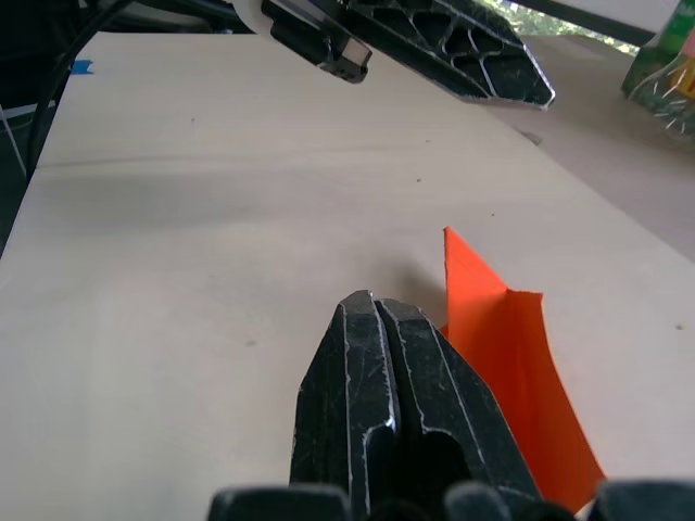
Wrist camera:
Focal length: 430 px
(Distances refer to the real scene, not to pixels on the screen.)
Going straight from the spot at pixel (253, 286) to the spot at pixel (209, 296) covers 2.2 cm.
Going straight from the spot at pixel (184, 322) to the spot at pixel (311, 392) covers 14.2 cm.
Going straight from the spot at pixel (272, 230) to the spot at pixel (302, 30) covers 11.8 cm.
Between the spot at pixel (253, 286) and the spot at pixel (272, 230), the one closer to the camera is the spot at pixel (253, 286).
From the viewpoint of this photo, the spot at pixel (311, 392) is 6.5 cm away.
